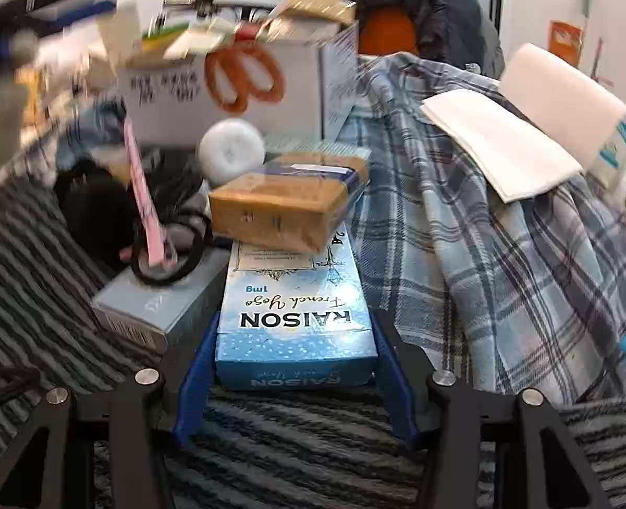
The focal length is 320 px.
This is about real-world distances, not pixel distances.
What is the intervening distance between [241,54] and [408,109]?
0.178 m

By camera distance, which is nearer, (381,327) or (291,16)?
(381,327)

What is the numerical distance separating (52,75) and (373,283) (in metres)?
0.753

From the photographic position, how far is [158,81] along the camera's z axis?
0.737 feet

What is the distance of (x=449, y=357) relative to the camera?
136 millimetres

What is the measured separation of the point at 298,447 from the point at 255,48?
0.223 metres

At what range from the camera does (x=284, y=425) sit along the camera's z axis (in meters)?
0.092

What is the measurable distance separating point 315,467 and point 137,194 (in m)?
0.138

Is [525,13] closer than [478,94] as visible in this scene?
No

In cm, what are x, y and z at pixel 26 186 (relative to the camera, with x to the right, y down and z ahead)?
(-23.8, -5.2, 18.3)

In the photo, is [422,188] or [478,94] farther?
[478,94]

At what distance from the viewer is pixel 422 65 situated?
33.0cm

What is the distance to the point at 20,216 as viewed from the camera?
0.156 meters

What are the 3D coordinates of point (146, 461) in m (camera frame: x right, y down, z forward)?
(-0.033, 0.043, 0.049)

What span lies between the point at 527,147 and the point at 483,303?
0.496ft

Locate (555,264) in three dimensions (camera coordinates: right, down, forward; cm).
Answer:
(15.8, 1.0, 16.4)

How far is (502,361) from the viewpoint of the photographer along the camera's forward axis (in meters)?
0.132

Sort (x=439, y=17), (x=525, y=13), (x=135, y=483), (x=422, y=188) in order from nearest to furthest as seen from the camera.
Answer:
(x=135, y=483) → (x=422, y=188) → (x=439, y=17) → (x=525, y=13)

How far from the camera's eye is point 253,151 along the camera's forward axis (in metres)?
0.176

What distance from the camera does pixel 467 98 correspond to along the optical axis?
23.9 cm

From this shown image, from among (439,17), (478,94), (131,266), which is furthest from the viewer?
(439,17)

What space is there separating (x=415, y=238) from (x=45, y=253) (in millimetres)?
221

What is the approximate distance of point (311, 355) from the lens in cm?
10.1
